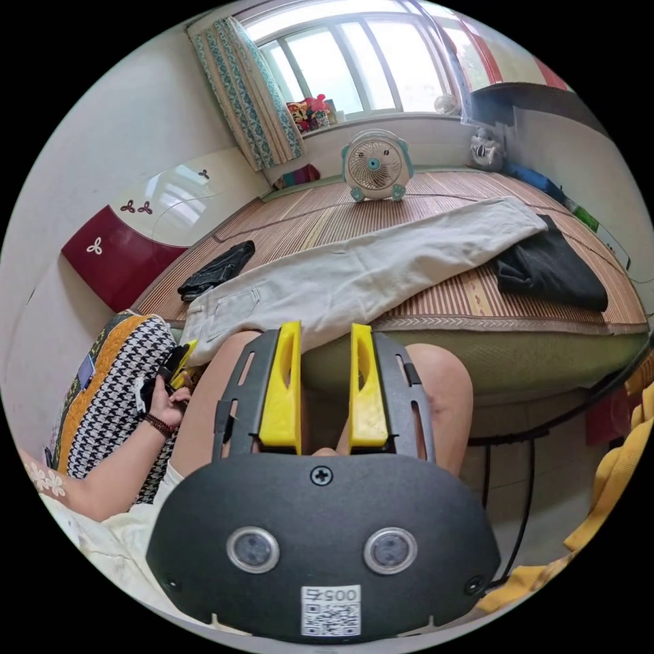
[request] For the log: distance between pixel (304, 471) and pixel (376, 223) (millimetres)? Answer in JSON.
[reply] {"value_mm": 644}
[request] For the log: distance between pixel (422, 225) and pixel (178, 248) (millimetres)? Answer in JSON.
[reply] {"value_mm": 1146}
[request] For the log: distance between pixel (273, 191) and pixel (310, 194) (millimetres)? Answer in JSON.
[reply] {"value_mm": 772}
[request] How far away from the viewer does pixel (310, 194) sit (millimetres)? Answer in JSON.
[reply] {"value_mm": 1083}
